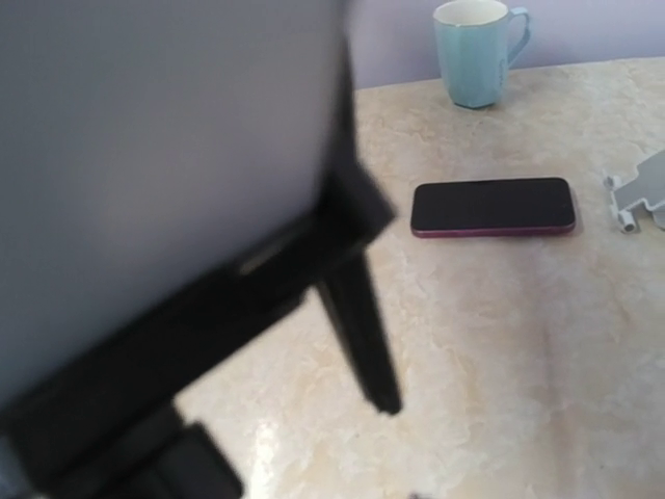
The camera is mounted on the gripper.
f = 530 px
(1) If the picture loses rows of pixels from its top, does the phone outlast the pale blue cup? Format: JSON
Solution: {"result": "yes"}
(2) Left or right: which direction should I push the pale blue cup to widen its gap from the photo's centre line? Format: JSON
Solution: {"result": "right"}
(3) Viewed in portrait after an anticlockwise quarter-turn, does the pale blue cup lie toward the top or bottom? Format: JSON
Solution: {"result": "top"}
